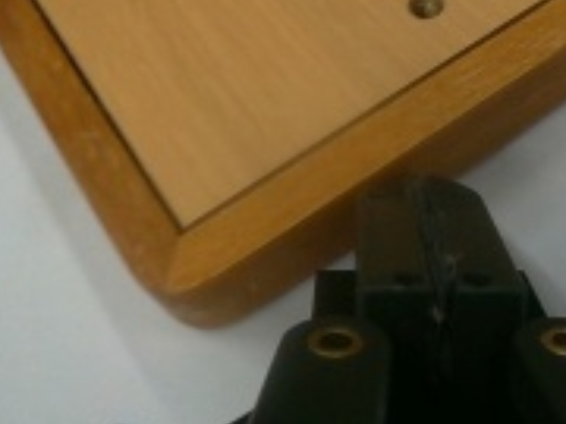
Work out how far pixel (517, 372) is from the camera's viewpoint. Tell me briefly. -> The camera sees pixel (517, 372) at a depth of 6.7 cm.
how far away is pixel (168, 199) from pixel (429, 303)
Tell me briefly. -> From pixel (429, 303) to pixel (168, 199) it is 4.6 cm.
what is the distance from camera to pixel (356, 26) minus the distance to pixel (429, 303)
Use a full sentence. -> The offset in depth of pixel (356, 26) relative to pixel (429, 303) is 3.9 cm.
i need the depth for pixel (237, 23)
Tell me briefly. -> The camera is separated from pixel (237, 23) by 11.7 cm.
How far is pixel (155, 117) from pixel (237, 23)? Use a full sentence. -> Taking depth into account, pixel (155, 117) and pixel (237, 23) are 2.2 cm apart.
Depth to pixel (168, 199), please. Tell me briefly. -> The picture puts pixel (168, 199) at a depth of 10.3 cm.
What's the range from the camera to pixel (155, 117)? Use a full sentence. -> Relative to the camera, pixel (155, 117) sits at a depth of 11.0 cm.
